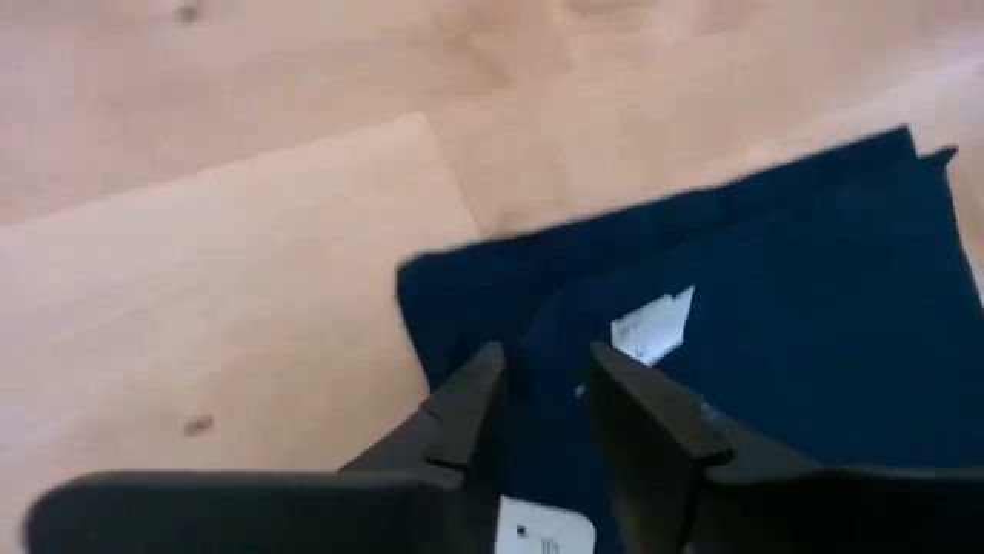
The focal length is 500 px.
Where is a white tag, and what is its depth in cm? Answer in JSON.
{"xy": [648, 330], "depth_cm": 16.1}
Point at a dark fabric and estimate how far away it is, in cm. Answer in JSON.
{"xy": [832, 351], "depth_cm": 19.2}
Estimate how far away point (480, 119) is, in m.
0.153
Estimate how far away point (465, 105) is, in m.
0.151
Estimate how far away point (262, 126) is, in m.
0.129
